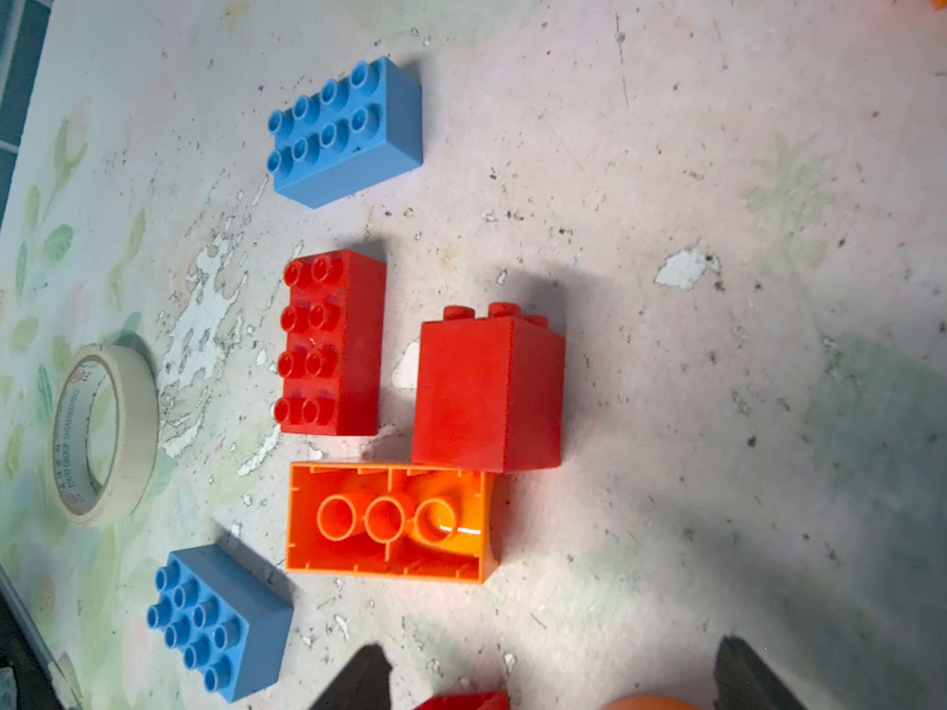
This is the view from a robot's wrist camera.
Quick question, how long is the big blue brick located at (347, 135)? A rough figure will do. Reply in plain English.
The longest side of the big blue brick located at (347, 135) is approximately 7 centimetres.
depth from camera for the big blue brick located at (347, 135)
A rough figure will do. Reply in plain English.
The estimated depth of the big blue brick located at (347, 135) from the camera is 19 centimetres.
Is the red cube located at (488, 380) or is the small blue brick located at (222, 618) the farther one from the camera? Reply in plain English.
Measured from the camera, the farther of the red cube located at (488, 380) and the small blue brick located at (222, 618) is the small blue brick.
